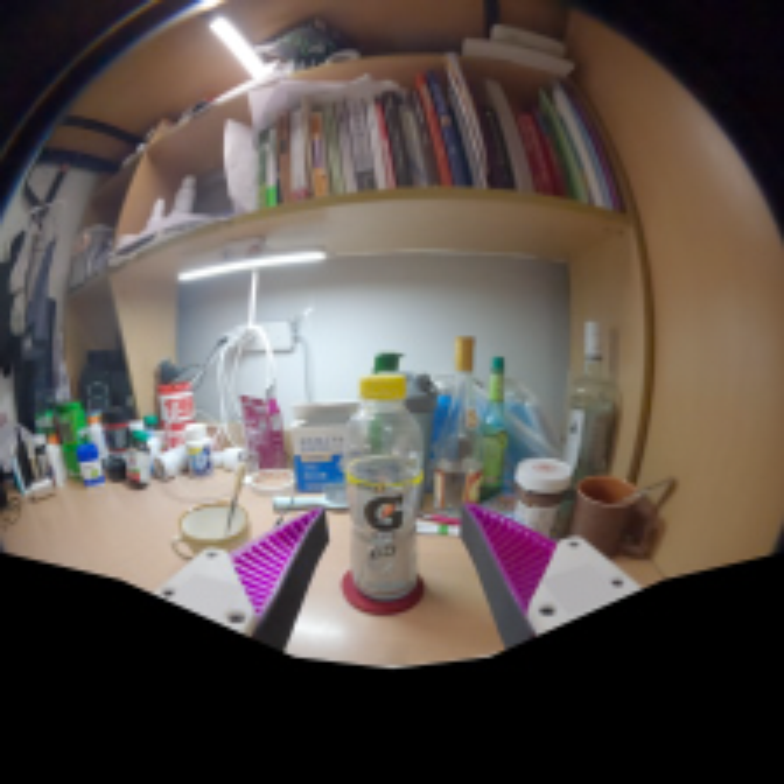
Query: Which side of the jar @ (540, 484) do I nudge, right or left, so it ends up farther from the middle of the image?
Result: left
Query: Suppose the cup is to be moved into the jar's column of the photo. Is the needed shift toward the left?
Result: no
Query: From the camera's view, which side of the cup should you push, right or left, to slide it away from the bottle @ (383, 456)?
Result: right
